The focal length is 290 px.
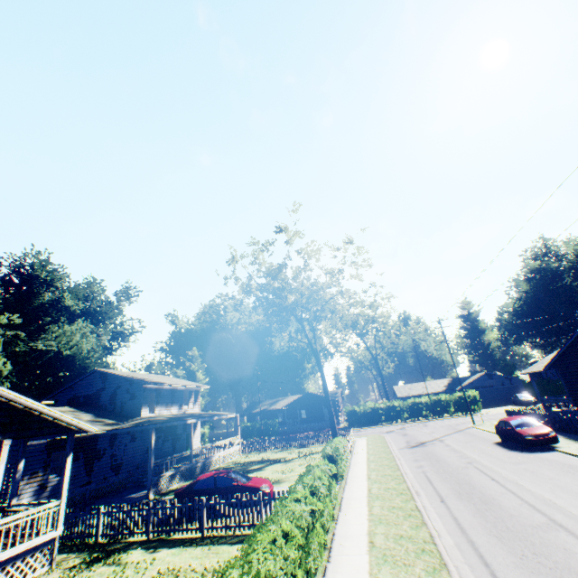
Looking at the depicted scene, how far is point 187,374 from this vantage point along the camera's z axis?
61.8 meters

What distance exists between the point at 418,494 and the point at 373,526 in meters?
4.15

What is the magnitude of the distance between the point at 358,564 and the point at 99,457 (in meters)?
21.4

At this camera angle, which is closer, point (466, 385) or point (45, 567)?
point (45, 567)

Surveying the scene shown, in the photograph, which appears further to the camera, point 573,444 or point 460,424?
point 460,424

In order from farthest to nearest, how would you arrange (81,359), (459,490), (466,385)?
(466,385)
(81,359)
(459,490)

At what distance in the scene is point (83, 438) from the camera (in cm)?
2045

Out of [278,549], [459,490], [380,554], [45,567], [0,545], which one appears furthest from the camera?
[459,490]

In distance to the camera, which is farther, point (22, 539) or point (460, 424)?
point (460, 424)

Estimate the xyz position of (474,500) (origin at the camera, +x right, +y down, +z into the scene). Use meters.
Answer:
(7.26, 8.29, 11.31)

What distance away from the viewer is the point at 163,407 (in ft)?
95.4

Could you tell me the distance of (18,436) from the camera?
10.4 meters

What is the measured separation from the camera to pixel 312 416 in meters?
59.5

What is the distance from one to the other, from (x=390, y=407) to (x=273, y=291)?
2981 cm

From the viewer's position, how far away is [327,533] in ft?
33.1

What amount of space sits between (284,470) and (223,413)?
43.6 feet

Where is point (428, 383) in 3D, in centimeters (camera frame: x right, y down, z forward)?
(3006, 2033, 6225)

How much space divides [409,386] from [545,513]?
57418 millimetres

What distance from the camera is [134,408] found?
2658cm

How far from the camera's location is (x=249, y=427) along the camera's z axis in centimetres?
5016

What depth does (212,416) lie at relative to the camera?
28.2 meters

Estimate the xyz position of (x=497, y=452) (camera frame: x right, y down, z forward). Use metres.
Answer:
(13.04, 10.27, 18.11)

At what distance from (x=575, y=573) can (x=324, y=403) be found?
184 ft
